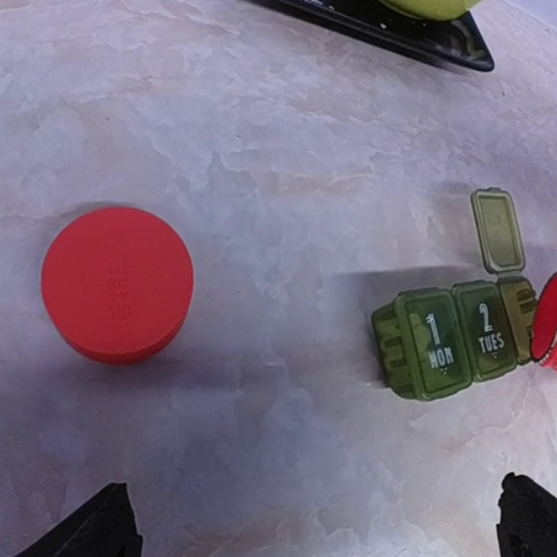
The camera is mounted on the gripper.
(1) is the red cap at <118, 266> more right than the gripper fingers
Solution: No.
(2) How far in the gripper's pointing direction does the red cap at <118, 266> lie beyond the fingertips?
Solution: ~58 millimeters.
